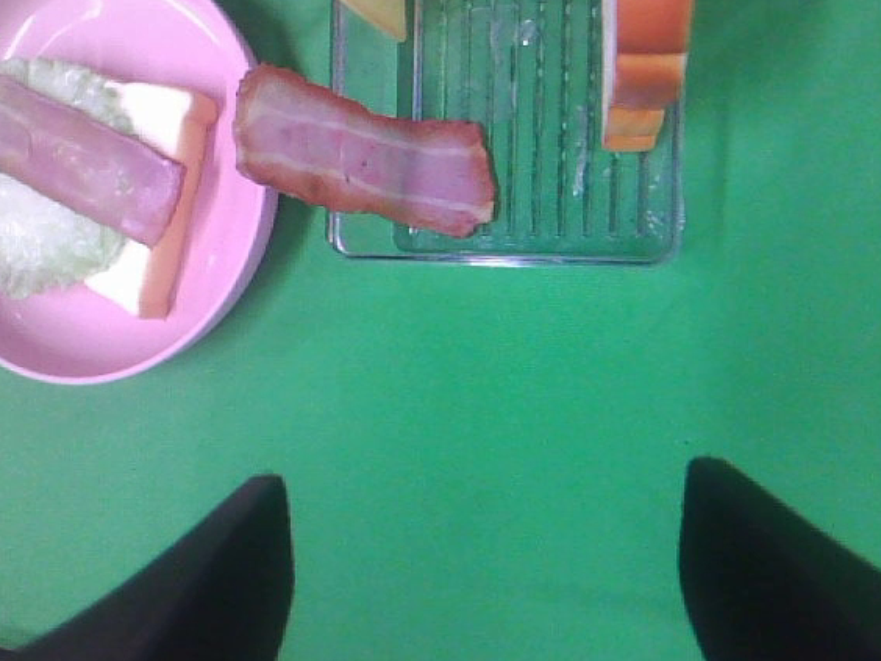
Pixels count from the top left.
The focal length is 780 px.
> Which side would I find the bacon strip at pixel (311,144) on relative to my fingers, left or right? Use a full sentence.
For alignment with the bacon strip at pixel (311,144), the direction of travel is left.
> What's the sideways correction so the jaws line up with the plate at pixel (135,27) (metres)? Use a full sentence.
The side-to-side move that centers the gripper on the plate at pixel (135,27) is 0.156 m left.
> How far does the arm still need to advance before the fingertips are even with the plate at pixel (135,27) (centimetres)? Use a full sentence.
Measured along the approach axis, the fingertips are short of the plate at pixel (135,27) by 30.7 cm.
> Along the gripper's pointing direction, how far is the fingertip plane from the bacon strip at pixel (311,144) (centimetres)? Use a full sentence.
The bacon strip at pixel (311,144) lies ahead of the gripper tips, along the gripper axis, by 19.0 cm.
